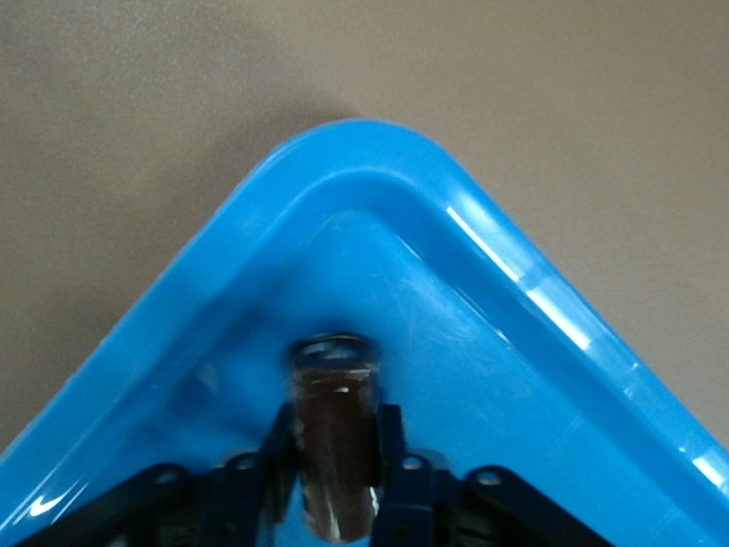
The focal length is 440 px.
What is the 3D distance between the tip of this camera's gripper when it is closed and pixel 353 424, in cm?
3.7

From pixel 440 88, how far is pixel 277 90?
51mm

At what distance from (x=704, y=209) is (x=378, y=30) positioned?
0.134 m

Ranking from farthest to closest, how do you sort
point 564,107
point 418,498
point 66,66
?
point 564,107 → point 66,66 → point 418,498

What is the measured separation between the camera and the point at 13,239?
0.133 meters

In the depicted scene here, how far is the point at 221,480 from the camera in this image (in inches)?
4.42

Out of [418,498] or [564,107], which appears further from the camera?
[564,107]

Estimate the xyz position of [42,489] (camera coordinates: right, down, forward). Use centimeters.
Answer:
(-9.0, 5.8, 12.1)

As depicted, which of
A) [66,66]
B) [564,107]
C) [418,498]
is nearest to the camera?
[418,498]

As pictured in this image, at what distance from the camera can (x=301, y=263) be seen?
0.143 m

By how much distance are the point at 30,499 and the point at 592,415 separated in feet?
0.607

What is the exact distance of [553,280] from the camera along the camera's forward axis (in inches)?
4.97

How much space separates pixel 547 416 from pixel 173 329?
5.45 inches

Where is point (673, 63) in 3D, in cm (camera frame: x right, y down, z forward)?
(10.3, -7.3, 14.8)

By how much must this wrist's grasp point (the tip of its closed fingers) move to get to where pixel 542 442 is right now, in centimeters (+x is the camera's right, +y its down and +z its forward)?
(7.9, 0.2, 0.9)

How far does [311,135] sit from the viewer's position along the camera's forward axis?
0.106 meters

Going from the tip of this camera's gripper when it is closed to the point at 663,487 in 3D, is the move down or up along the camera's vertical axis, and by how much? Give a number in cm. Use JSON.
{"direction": "down", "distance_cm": 2.3}

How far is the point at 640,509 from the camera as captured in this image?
0.612ft

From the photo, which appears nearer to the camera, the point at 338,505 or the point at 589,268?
the point at 338,505

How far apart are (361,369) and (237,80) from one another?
0.310ft

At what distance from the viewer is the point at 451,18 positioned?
13.6 centimetres

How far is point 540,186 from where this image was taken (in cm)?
15.2

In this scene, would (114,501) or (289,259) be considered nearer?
(114,501)

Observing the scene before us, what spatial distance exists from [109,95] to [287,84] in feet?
0.170

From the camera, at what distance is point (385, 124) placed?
10.7 centimetres

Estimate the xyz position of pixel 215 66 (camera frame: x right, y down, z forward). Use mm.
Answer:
(-45, -63, 130)

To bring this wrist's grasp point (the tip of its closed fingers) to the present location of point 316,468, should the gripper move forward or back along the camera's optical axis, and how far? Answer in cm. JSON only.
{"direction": "back", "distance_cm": 2.9}
